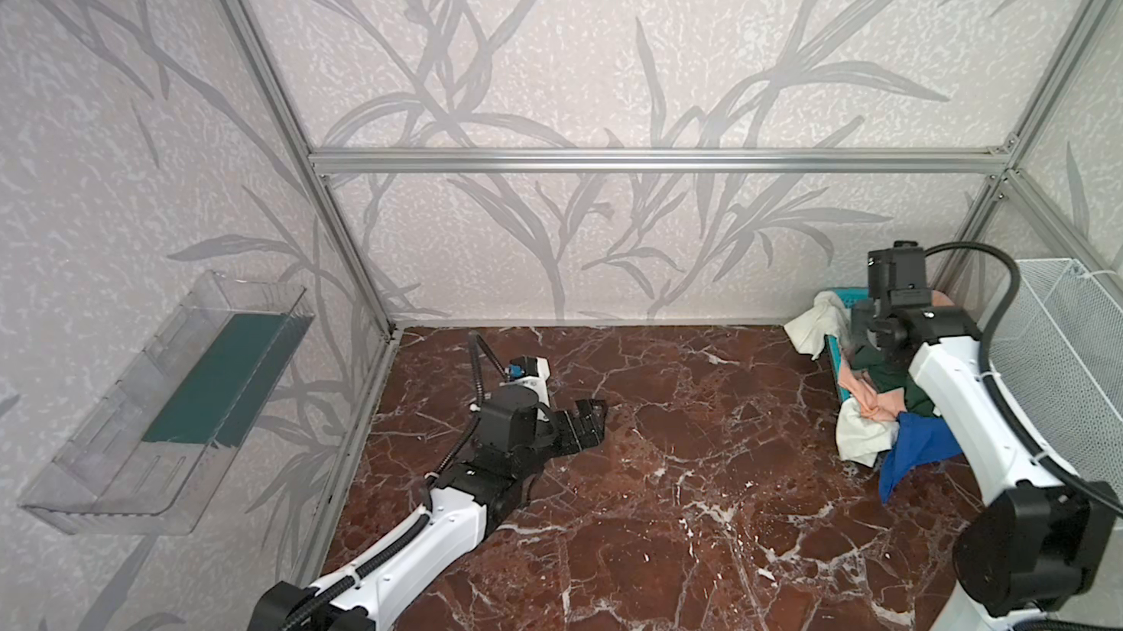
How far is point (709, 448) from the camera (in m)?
1.04
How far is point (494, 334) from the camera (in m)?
1.23
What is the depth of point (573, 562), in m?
0.90
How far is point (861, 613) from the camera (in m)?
0.85
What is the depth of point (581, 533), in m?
0.94
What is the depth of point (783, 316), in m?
1.28
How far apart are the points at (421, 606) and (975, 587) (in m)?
0.74
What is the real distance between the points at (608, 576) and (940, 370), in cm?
57.1
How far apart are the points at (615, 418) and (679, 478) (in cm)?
17.4
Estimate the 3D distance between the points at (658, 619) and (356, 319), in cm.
85.8
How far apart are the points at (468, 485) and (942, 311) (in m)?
0.55
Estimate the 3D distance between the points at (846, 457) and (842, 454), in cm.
0.9
